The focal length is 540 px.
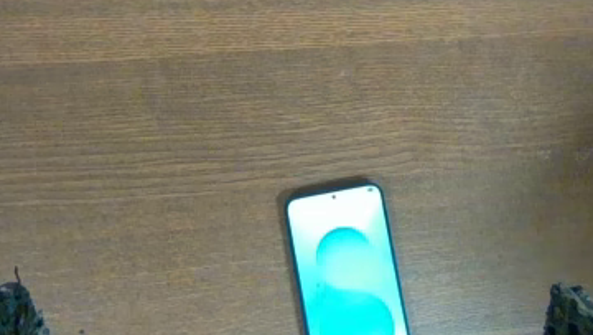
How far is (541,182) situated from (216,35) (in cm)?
28.9

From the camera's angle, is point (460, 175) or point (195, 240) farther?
point (460, 175)

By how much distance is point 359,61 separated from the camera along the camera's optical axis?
16.73 inches

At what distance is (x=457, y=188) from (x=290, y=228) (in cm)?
13.8

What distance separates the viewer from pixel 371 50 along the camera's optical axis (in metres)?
0.427

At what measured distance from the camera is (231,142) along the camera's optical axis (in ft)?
1.331

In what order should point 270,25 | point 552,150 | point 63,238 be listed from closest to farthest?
point 63,238
point 270,25
point 552,150

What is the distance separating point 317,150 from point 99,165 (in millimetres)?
161

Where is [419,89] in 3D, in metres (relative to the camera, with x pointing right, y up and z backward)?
(0.100, 0.063, -0.431)

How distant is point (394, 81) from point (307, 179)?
106mm

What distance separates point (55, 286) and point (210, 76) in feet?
0.607

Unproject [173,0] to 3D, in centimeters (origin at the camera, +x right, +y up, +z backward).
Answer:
(-9.5, 12.9, -40.6)

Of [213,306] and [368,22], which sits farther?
[368,22]

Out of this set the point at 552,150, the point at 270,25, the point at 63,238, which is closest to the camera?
the point at 63,238

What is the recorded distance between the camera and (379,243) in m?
0.409

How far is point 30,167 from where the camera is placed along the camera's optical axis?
38.3 cm

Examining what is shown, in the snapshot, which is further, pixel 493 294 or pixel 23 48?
pixel 493 294

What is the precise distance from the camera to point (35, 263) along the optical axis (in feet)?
1.246

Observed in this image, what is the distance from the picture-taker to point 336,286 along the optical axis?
1.320 feet

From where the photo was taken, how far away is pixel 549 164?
1.454ft

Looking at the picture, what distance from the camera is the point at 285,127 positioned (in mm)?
413

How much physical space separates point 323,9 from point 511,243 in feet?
0.792

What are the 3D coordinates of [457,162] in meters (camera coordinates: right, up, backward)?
(0.130, 0.004, -0.431)
